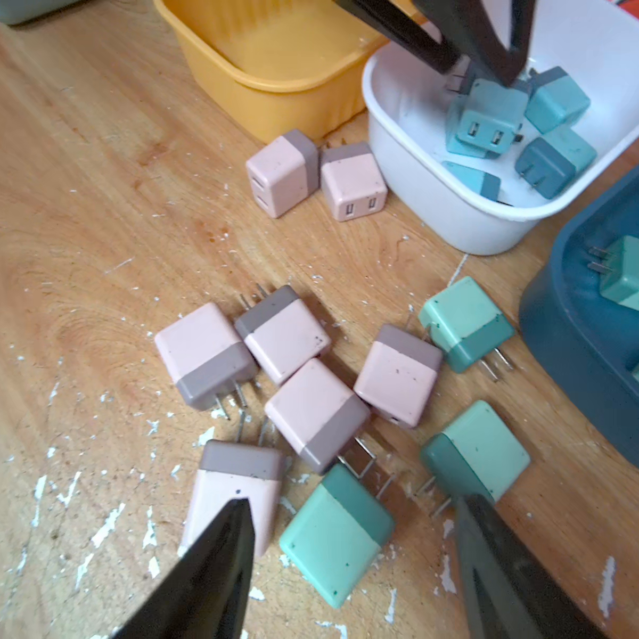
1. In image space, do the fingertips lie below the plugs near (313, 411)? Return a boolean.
true
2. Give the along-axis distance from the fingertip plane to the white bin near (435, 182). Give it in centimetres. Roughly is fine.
around 18 centimetres
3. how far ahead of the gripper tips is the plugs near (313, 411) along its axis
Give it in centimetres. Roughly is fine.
around 9 centimetres
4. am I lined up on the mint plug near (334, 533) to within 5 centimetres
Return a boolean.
false
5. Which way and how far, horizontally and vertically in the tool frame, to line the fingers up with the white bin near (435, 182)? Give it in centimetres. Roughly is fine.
5 centimetres to the right, then 5 centimetres up
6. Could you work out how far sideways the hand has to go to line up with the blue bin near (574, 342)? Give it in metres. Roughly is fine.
0.12 metres to the right
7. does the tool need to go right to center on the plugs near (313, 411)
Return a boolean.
false
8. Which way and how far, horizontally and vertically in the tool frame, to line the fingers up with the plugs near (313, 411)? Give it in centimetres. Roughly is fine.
2 centimetres to the left, then 4 centimetres down
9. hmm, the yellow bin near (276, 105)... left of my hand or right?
left
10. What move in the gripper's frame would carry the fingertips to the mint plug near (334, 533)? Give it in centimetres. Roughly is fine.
1 centimetre to the left, then 8 centimetres down, then 5 centimetres forward
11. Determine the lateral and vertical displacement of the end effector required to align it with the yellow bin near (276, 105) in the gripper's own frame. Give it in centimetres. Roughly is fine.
6 centimetres to the left, then 10 centimetres up
